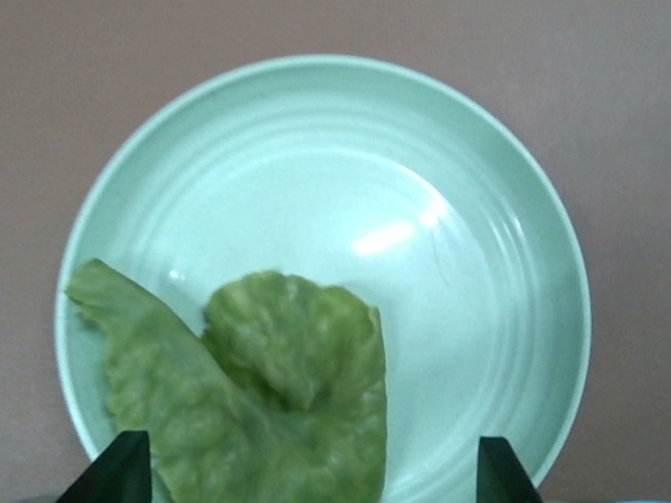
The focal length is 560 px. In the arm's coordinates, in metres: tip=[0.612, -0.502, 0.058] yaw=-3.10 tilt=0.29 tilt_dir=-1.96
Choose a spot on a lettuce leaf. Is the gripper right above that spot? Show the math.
Lettuce leaf: at (263, 410)
Where the gripper would land: (306, 435)
Error right in the picture ~ -0.017 m
Error up in the picture ~ 0.011 m
Picture right, in the arm's axes = (cos(yaw), sin(yaw)) = (cos(-3.10), sin(-3.10)) = (-0.999, -0.042)
Picture up, in the arm's axes = (-sin(yaw), cos(yaw)) = (0.042, -0.999)
Move = error right * picture right + error up * picture up = -0.017 * (-0.999, -0.042) + 0.011 * (0.042, -0.999) = (0.017, -0.010) m
New position = tip + move = (0.612, -0.502) + (0.017, -0.010) = (0.629, -0.512) m
Distance to move = sqrt(0.017**2 + (-0.010)**2) = 0.01972 m
Lined up (within 0.02 m)? 0.01972 < 0.02, so yes
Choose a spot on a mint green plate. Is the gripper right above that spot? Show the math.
Mint green plate: at (352, 173)
Where the gripper would land: (306, 435)
Error right in the picture ~ 0.022 m
Error up in the picture ~ 0.110 m
Picture right, in the arm's axes = (cos(yaw), sin(yaw)) = (cos(-3.10), sin(-3.10)) = (-0.999, -0.042)
Picture up, in the arm's axes = (-sin(yaw), cos(yaw)) = (0.042, -0.999)
Move = error right * picture right + error up * picture up = 0.022 * (-0.999, -0.042) + 0.110 * (0.042, -0.999) = (-0.017, -0.111) m
New position = tip + move = (0.612, -0.502) + (-0.017, -0.111) = (0.595, -0.613) m
Distance to move = sqrt((-0.017)**2 + (-0.111)**2) = 0.112 m
Lined up (within 0.02 m)? 0.112 >= 0.02, so no
